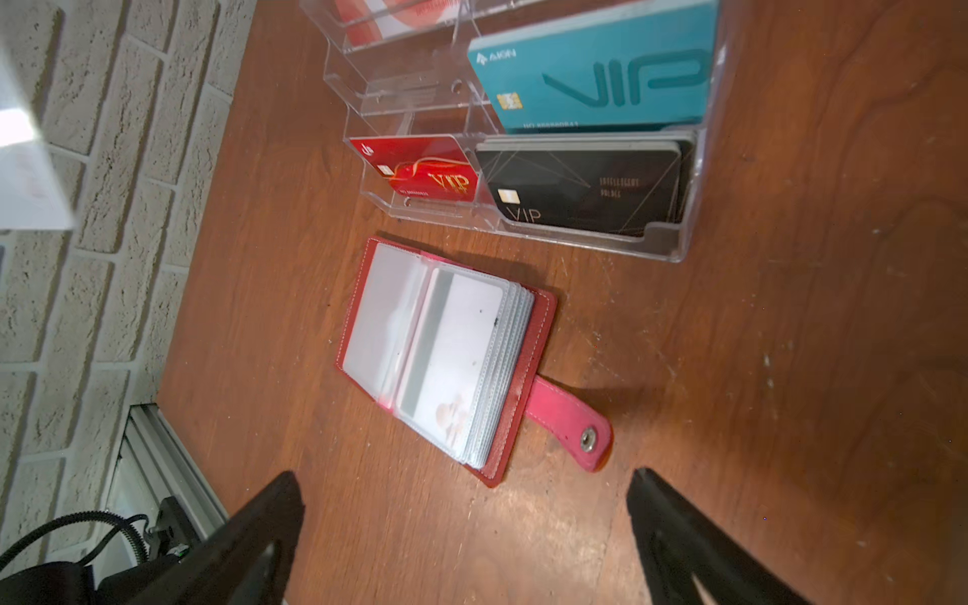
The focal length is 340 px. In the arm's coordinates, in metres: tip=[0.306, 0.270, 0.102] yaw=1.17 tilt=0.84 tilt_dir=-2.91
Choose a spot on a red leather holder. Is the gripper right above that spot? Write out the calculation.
Red leather holder: at (556, 408)
Where the gripper would land: (557, 434)
Offset right in the image ~ -0.002 m
Offset up in the image ~ 0.011 m
Image right, in the arm's axes = (cos(yaw), sin(yaw)) = (cos(1.17), sin(1.17)) = (0.390, 0.921)
Image up, in the arm's axes = (-sin(yaw), cos(yaw)) = (-0.921, 0.390)
Move = offset right * image right + offset up * image up = -0.002 * (0.390, 0.921) + 0.011 * (-0.921, 0.390) = (-0.011, 0.002) m
New position = tip + move = (0.306, 0.270) + (-0.011, 0.002) = (0.295, 0.272) m
Distance to move = sqrt((-0.011)**2 + 0.002**2) = 0.011 m
Lined up (within 0.02 m)? 0.011 < 0.02, so yes
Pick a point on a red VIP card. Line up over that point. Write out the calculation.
Red VIP card: at (425, 167)
Where the gripper would land: (557, 434)
Offset right in the image ~ -0.068 m
Offset up in the image ~ 0.142 m
Image right, in the arm's axes = (cos(yaw), sin(yaw)) = (cos(1.17), sin(1.17)) = (0.390, 0.921)
Image up, in the arm's axes = (-sin(yaw), cos(yaw)) = (-0.921, 0.390)
Move = offset right * image right + offset up * image up = -0.068 * (0.390, 0.921) + 0.142 * (-0.921, 0.390) = (-0.157, -0.007) m
New position = tip + move = (0.306, 0.270) + (-0.157, -0.007) = (0.149, 0.263) m
Distance to move = sqrt((-0.157)**2 + (-0.007)**2) = 0.157 m
Lined up already (within 0.02 m)? 0.157 >= 0.02, so no
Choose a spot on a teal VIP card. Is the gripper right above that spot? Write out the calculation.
Teal VIP card: at (616, 66)
Where the gripper would land: (557, 434)
Offset right in the image ~ 0.045 m
Offset up in the image ~ 0.129 m
Image right, in the arm's axes = (cos(yaw), sin(yaw)) = (cos(1.17), sin(1.17)) = (0.390, 0.921)
Image up, in the arm's axes = (-sin(yaw), cos(yaw)) = (-0.921, 0.390)
Move = offset right * image right + offset up * image up = 0.045 * (0.390, 0.921) + 0.129 * (-0.921, 0.390) = (-0.101, 0.092) m
New position = tip + move = (0.306, 0.270) + (-0.101, 0.092) = (0.205, 0.362) m
Distance to move = sqrt((-0.101)**2 + 0.092**2) = 0.137 m
Lined up (within 0.02 m)? 0.137 >= 0.02, so no
